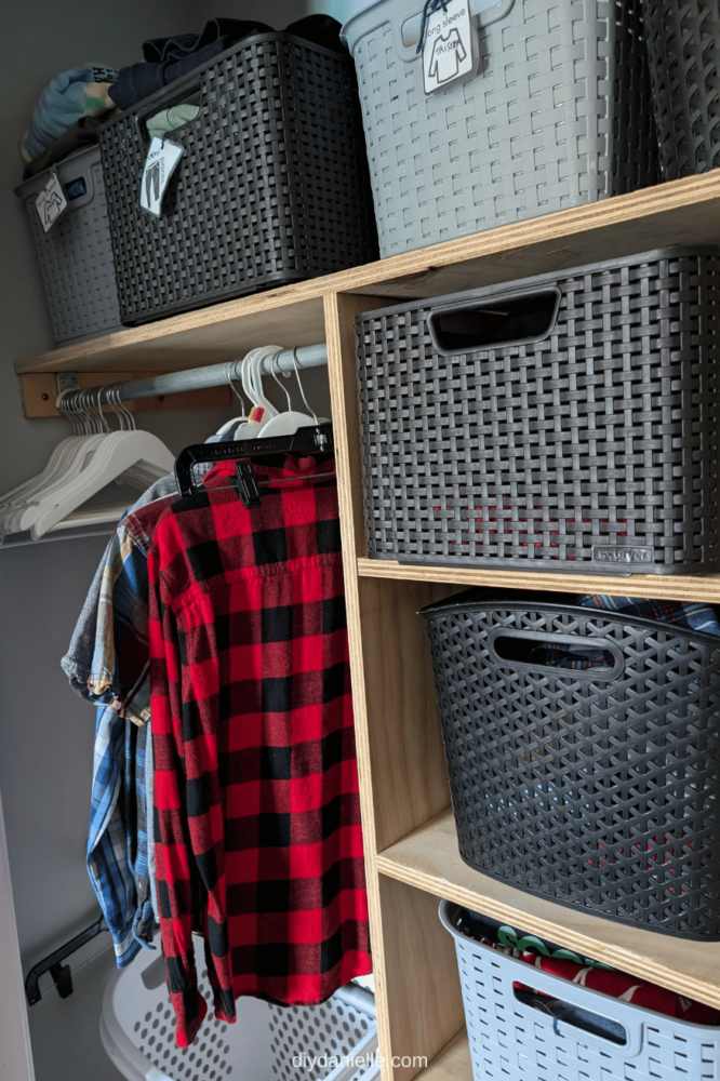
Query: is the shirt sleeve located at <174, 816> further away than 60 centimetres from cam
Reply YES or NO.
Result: YES.
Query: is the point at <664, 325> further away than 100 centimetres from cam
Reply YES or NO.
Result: NO.
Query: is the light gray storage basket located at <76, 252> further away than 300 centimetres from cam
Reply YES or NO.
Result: NO.
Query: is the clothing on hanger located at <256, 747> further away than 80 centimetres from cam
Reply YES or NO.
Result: YES.
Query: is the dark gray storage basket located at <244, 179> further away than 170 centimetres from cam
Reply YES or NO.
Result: NO.
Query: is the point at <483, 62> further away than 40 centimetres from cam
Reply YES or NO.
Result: YES.
